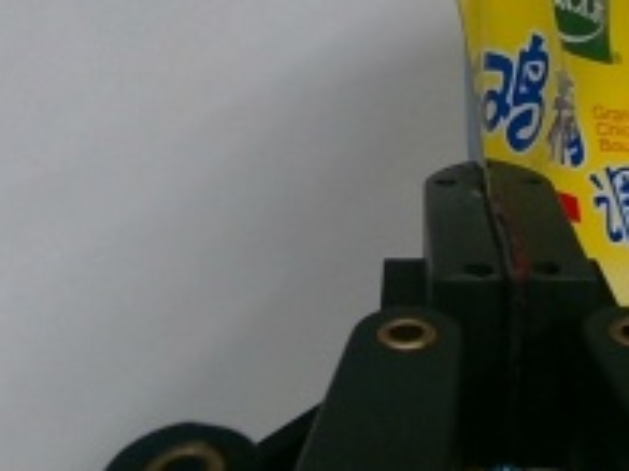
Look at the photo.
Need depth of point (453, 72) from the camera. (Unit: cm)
Its depth is about 23 cm.
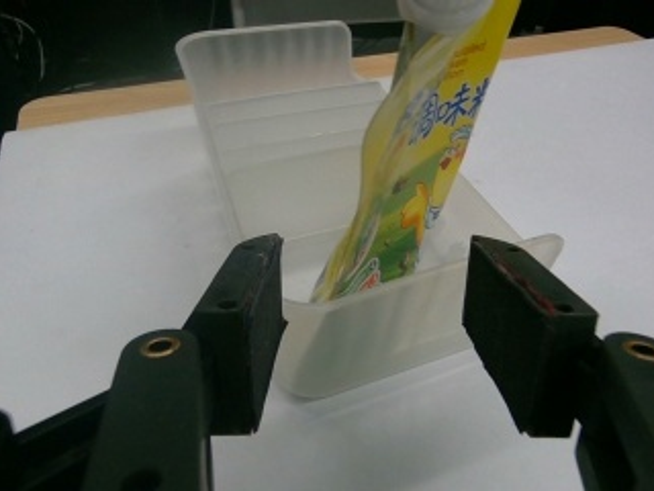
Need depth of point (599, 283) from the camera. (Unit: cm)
Its depth is about 28 cm.
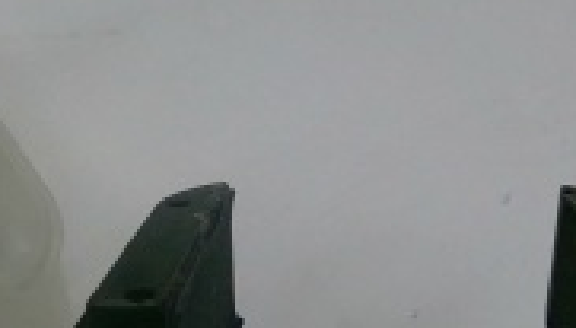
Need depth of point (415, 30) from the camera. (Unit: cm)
Its depth is about 27 cm.
